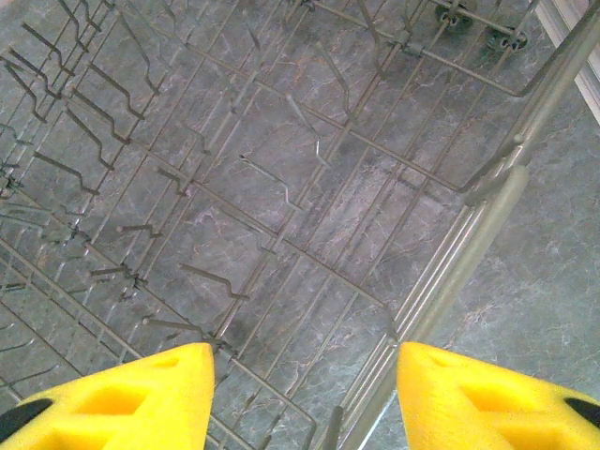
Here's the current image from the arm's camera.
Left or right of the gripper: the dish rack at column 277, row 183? left
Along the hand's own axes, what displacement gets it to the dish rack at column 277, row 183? 2.5 cm left, 4.9 cm down, 26.6 cm forward
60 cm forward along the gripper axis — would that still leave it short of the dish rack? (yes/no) no
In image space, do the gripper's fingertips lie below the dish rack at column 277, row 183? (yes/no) yes
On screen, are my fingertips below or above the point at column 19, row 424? above
